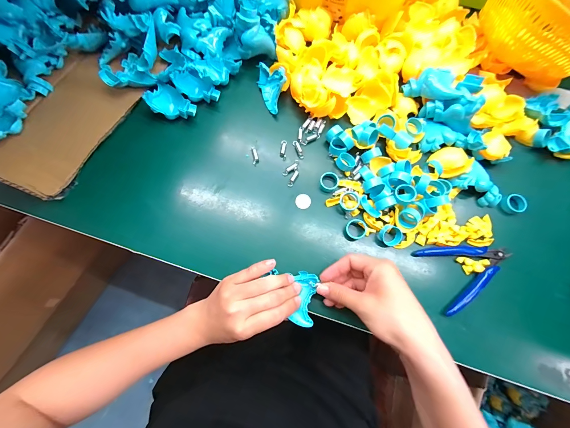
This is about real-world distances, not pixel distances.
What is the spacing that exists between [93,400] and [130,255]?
2.512 ft

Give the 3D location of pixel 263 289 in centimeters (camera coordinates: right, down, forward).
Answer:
(-2.3, 8.2, 26.7)

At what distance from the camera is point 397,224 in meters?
0.315

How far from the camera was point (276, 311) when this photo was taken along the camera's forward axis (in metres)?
0.257

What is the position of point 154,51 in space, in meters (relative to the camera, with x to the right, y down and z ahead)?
(-0.193, -0.240, 0.364)

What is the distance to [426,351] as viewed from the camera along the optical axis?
0.210 m

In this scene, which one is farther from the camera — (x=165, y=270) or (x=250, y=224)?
(x=165, y=270)

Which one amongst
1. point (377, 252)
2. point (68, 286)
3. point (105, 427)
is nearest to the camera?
point (377, 252)

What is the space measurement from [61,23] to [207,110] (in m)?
0.260

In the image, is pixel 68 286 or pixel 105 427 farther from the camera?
pixel 105 427

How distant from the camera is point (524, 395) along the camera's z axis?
2.054ft

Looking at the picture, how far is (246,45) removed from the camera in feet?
1.162

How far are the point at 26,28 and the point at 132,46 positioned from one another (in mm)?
140

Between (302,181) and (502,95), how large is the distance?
0.315 metres

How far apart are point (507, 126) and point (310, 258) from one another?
34.6 centimetres

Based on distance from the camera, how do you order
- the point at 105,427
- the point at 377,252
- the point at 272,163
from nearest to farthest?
the point at 377,252
the point at 272,163
the point at 105,427

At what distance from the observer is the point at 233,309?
258mm

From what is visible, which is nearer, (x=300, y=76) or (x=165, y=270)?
(x=300, y=76)

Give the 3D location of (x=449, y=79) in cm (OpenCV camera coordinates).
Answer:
(22.8, -18.7, 34.1)

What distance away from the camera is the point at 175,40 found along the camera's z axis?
37.6 centimetres

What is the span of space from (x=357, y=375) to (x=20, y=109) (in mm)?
613

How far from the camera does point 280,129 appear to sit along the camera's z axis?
36.9cm

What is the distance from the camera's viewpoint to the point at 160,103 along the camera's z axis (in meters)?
0.351
